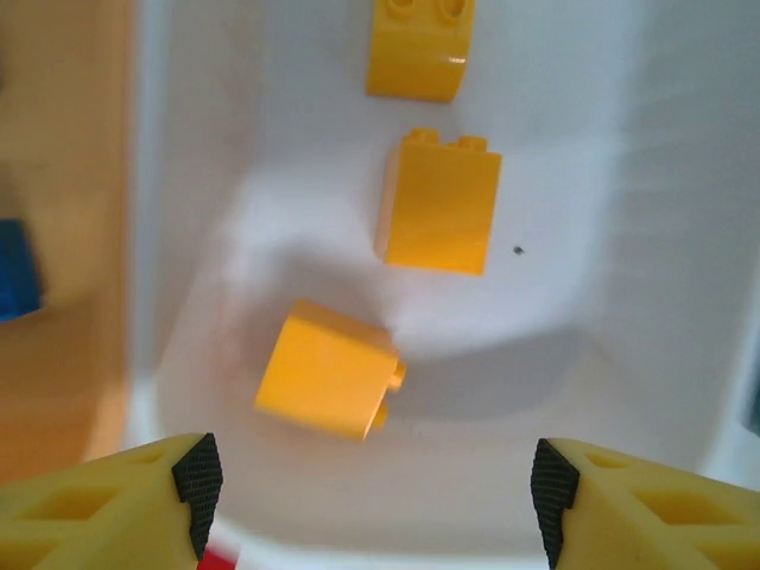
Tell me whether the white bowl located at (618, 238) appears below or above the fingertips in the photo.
Above
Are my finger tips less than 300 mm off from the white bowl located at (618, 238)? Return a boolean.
True
